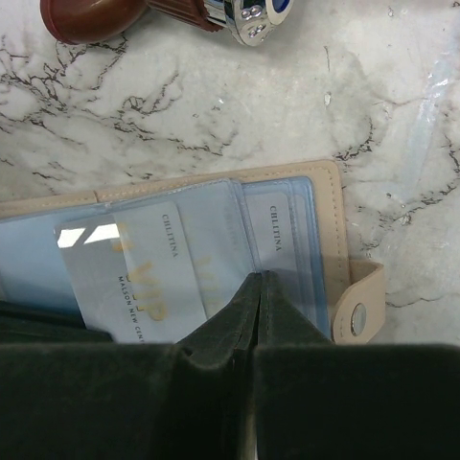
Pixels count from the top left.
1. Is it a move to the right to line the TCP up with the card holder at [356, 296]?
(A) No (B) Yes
(B)
